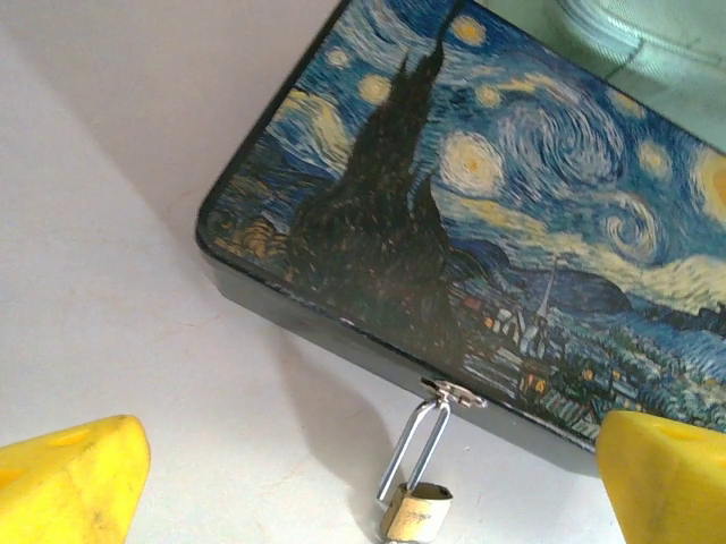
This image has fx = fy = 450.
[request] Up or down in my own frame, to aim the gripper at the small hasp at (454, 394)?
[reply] down
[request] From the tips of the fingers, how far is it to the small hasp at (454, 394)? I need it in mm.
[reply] 95 mm
